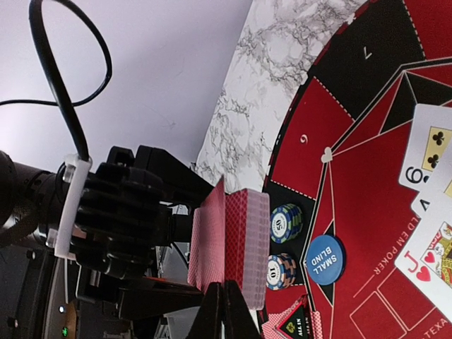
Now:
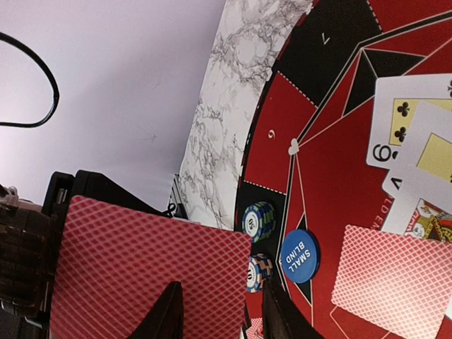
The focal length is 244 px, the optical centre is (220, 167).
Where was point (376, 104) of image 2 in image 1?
[413, 129]
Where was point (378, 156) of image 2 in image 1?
[411, 177]
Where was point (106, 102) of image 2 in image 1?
[126, 87]
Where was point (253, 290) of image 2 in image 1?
[275, 288]
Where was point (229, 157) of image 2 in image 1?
[255, 154]
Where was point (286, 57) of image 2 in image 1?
[323, 64]
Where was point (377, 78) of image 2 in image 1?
[416, 103]
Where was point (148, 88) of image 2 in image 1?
[171, 76]
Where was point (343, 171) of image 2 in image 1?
[375, 187]
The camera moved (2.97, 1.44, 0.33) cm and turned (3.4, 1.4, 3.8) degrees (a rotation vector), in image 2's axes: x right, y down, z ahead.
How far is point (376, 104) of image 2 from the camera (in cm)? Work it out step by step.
In image 1: (413, 129)
Lens distortion: too large to triangulate
Estimated depth ≈ 14.3 cm
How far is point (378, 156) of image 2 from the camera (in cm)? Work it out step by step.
In image 1: (411, 177)
Lens distortion: too large to triangulate
Estimated depth ≈ 14.0 cm
